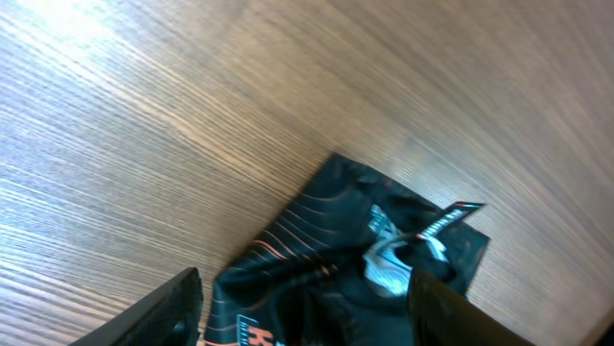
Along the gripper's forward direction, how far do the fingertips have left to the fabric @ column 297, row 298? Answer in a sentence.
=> The approach-axis offset between the TCP and the fabric @ column 297, row 298 is 118 millimetres.
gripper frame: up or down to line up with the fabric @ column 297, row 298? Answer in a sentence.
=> In the gripper frame, pointing straight at the fabric @ column 297, row 298 requires the gripper to move down.
